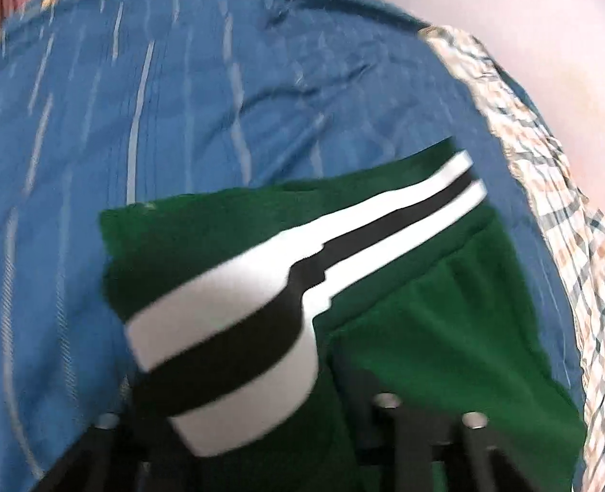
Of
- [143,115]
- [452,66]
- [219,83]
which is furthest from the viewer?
[452,66]

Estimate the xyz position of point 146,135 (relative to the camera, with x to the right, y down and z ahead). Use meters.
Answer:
(-0.085, -0.063, 0.139)

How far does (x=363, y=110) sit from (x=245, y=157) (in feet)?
0.47

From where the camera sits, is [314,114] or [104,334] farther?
[314,114]

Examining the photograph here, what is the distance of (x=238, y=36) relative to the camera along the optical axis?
22.0 cm

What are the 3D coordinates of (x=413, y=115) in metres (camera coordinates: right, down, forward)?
(0.124, -0.147, 0.291)

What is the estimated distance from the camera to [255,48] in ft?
0.72

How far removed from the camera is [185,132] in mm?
148

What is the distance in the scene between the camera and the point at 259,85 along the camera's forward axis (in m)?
0.20

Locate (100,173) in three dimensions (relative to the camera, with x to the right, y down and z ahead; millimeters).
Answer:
(-101, -38, 120)

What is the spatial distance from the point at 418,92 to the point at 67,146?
390mm

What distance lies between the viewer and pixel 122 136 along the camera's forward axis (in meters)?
0.13

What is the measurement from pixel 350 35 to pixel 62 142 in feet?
1.28

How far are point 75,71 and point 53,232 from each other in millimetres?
141

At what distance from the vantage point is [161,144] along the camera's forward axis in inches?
5.49

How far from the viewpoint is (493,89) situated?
60.7cm

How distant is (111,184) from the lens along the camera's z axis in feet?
0.40

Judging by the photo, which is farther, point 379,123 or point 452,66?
point 452,66

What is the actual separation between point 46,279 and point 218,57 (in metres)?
0.20

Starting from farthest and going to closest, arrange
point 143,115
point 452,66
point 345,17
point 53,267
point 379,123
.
point 452,66 → point 345,17 → point 379,123 → point 143,115 → point 53,267

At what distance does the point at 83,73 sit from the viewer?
14.1cm

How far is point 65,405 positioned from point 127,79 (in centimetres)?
19.6

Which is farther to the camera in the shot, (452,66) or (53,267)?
(452,66)
